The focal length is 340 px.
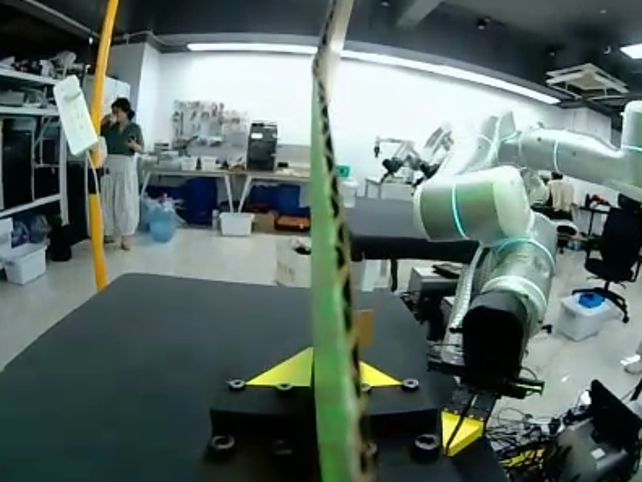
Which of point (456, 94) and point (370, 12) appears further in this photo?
point (456, 94)

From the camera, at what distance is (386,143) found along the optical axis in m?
4.732

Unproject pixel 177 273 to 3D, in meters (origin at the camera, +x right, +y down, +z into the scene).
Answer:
(-1.225, 0.285, 2.744)

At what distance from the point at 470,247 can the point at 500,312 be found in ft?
4.099

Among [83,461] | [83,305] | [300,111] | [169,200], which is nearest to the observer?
[83,461]

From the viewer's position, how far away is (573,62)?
3618mm

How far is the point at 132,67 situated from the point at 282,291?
15.613ft

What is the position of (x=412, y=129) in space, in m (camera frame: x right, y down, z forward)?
(1.362, -1.659, 4.777)

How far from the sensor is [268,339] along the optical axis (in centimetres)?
55.4

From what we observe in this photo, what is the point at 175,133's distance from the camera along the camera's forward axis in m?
4.637

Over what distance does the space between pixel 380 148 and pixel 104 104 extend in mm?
3764

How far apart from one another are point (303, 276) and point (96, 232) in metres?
1.610

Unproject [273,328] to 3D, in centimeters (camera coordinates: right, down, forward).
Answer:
(-8.5, 15.7, 59.4)

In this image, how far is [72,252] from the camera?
2886mm

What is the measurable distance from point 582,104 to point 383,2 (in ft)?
13.522

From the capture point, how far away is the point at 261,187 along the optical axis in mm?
4477

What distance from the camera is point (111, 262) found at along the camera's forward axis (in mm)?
2783

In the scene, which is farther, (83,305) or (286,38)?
(286,38)

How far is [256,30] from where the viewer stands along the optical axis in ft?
13.050

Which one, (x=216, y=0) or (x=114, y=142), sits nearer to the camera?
(x=114, y=142)

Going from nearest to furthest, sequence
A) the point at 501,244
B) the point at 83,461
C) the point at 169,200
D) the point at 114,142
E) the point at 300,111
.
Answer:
1. the point at 83,461
2. the point at 501,244
3. the point at 114,142
4. the point at 169,200
5. the point at 300,111

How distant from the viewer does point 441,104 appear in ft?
15.528

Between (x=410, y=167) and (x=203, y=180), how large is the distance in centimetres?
298.2
